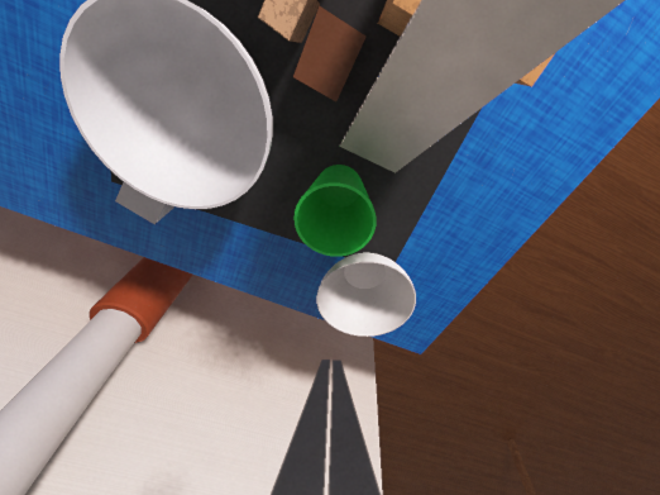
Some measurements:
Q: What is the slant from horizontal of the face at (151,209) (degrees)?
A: 0
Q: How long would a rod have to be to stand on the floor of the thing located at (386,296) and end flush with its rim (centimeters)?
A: 6
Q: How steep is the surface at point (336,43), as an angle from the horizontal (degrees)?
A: 0
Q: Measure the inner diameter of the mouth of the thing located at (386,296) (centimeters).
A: 12
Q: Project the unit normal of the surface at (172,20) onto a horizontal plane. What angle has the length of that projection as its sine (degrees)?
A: 55
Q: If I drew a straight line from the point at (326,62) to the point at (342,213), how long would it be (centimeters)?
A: 15
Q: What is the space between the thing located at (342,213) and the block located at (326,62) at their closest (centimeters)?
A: 6
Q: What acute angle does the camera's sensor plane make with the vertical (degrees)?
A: 58
